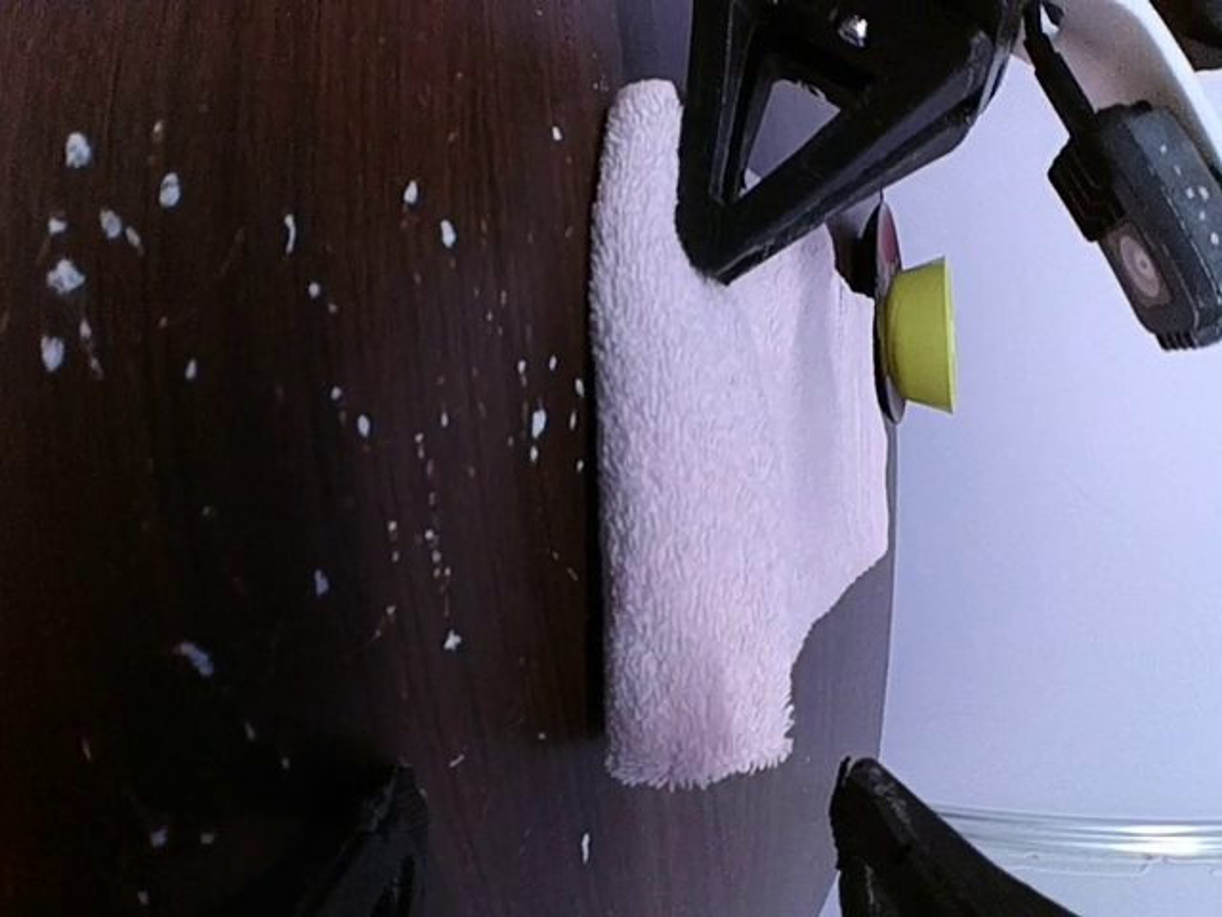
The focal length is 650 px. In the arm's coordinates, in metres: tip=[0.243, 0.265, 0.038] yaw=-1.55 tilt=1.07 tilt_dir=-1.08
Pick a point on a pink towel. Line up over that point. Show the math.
Pink towel: pixel (739, 421)
Where the gripper would land: (480, 752)
Gap right in the picture ≈ 0.059 m
Gap up in the picture ≈ 0.062 m
Picture right, in the arm's axes = (cos(yaw), sin(yaw)) = (cos(-1.55), sin(-1.55)) = (0.021, -1.000)
Picture up, in the arm's axes = (-sin(yaw), cos(yaw)) = (1.000, 0.021)
Move = gap right · picture right + gap up · picture up = 0.059 · (0.021, -1.000) + 0.062 · (1.000, 0.021) = (0.063, -0.058) m
Goal = tip + move = (0.243, 0.265) + (0.063, -0.058) = (0.306, 0.207) m
Distance to move = √(0.063² + (-0.058)²) = 0.086 m
Lined up to begin with (within 0.02 m)? 0.086 ≥ 0.02, so no
